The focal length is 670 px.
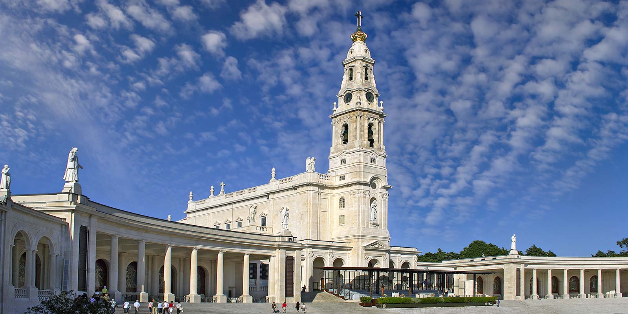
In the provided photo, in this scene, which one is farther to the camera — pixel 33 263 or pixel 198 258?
pixel 198 258

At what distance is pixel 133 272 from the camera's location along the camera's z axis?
188 feet

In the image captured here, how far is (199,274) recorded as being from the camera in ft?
208

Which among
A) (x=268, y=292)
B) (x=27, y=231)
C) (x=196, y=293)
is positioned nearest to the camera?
(x=27, y=231)

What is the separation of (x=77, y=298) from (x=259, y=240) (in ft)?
90.5

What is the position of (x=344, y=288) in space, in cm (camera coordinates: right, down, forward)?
(308, 1345, 6875)

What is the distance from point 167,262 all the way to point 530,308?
44990mm

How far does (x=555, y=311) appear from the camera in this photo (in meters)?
75.8

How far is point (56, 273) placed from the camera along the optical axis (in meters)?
36.4

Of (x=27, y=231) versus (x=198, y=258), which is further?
(x=198, y=258)

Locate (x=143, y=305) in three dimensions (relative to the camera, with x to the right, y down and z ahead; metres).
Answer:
(-11.29, 9.86, 44.44)

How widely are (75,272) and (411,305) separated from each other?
3427cm

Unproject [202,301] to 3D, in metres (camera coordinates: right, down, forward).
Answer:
(-9.45, 12.21, 56.81)

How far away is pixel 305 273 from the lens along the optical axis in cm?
7512

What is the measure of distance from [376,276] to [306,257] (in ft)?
28.3

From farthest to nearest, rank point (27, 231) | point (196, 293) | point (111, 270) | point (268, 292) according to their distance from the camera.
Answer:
point (268, 292) > point (196, 293) > point (111, 270) > point (27, 231)

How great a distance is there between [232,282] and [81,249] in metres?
25.7

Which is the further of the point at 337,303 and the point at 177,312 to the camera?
the point at 337,303

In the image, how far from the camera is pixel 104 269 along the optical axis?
5266cm

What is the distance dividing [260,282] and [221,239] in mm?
15224

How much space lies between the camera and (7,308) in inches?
1211

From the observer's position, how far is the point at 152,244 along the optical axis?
163ft

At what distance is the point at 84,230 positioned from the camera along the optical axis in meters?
39.1
